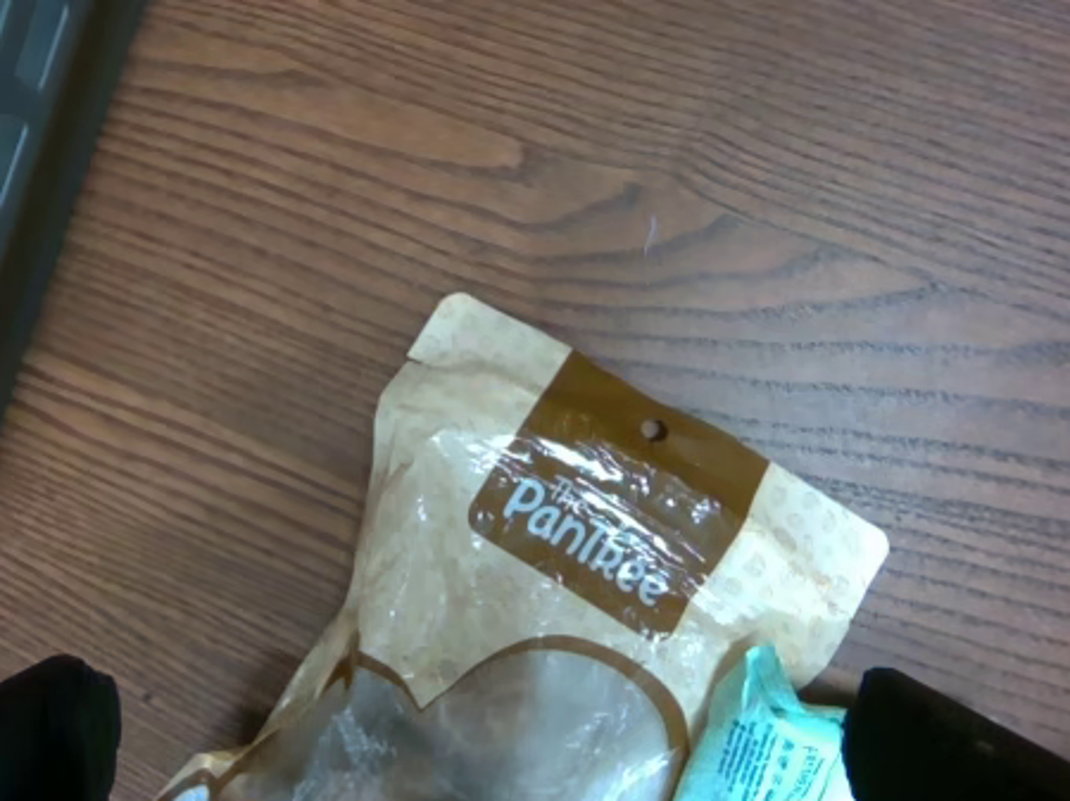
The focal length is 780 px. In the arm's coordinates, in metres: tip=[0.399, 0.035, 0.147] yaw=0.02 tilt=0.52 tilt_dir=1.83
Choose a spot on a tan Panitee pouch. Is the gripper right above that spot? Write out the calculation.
Tan Panitee pouch: pixel (595, 547)
Spot straight below the gripper: (529, 566)
Gap right in the image ≈ 0.019 m
Gap up in the image ≈ 0.006 m
Image right, in the arm's axes = (cos(yaw), sin(yaw)) = (cos(0.02), sin(0.02)) = (1.000, 0.020)
Image up, in the arm's axes = (-sin(yaw), cos(yaw)) = (-0.020, 1.000)
Move = gap right * image right + gap up * image up = 0.019 * (1.000, 0.020) + 0.006 * (-0.020, 1.000) = (0.019, 0.006) m
Target = tip + move = (0.399, 0.035) + (0.019, 0.006) = (0.418, 0.041) m
Length of the move = sqrt(0.019^2 + 0.006^2) = 0.01992 m
Lined up (within 0.02 m)? 0.01992 < 0.02, so yes
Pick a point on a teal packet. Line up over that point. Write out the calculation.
Teal packet: pixel (764, 799)
Spot straight below the gripper: (529, 566)
Gap right in the image ≈ 0.064 m
Gap up in the image ≈ -0.060 m
Image right, in the arm's axes = (cos(yaw), sin(yaw)) = (cos(0.02), sin(0.02)) = (1.000, 0.020)
Image up, in the arm's axes = (-sin(yaw), cos(yaw)) = (-0.020, 1.000)
Move = gap right * image right + gap up * image up = 0.064 * (1.000, 0.020) + (-0.060) * (-0.020, 1.000) = (0.065, -0.059) m
Target = tip + move = (0.399, 0.035) + (0.065, -0.059) = (0.464, -0.024) m
Length of the move = sqrt(0.065^2 + (-0.059)^2) = 0.088 m
Lined up already (within 0.02 m)? 0.088 >= 0.02, so no
